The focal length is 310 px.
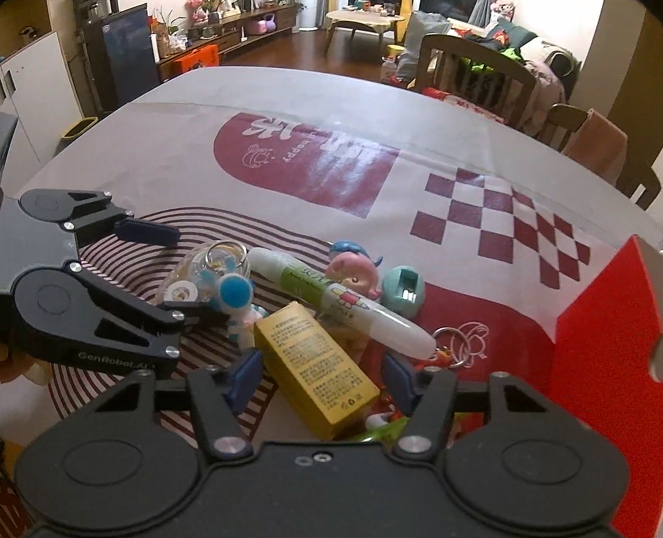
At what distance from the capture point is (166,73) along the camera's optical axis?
6.231 ft

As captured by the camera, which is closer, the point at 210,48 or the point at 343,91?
the point at 343,91

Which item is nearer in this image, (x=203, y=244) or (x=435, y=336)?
(x=435, y=336)

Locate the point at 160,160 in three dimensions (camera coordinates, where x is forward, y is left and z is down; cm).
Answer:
(30.4, 19.3, -12.5)

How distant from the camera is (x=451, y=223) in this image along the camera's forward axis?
0.872ft

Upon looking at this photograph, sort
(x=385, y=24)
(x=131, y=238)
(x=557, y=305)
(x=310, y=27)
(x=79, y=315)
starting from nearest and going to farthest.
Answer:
(x=79, y=315)
(x=131, y=238)
(x=557, y=305)
(x=385, y=24)
(x=310, y=27)

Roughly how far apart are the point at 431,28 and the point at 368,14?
1.509m

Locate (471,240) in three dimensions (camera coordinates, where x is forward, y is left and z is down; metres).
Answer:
(0.253, -0.121, -0.025)

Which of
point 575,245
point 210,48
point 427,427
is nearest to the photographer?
point 427,427

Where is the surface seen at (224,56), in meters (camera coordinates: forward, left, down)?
(2.445, 1.039, -2.117)

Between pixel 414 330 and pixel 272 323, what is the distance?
0.075 meters

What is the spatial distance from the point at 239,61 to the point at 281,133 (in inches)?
124.22

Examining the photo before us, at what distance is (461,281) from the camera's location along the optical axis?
22.8 cm

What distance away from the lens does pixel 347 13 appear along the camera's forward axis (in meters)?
2.598

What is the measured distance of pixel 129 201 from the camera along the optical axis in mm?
263

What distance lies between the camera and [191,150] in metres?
0.316

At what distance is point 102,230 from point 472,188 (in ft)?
1.092

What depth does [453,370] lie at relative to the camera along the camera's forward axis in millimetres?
184

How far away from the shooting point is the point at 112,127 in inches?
14.27

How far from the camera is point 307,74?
47.5 centimetres

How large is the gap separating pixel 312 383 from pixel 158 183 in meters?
0.262

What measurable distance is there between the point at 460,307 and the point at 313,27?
4.790 meters

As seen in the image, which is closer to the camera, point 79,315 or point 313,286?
point 79,315
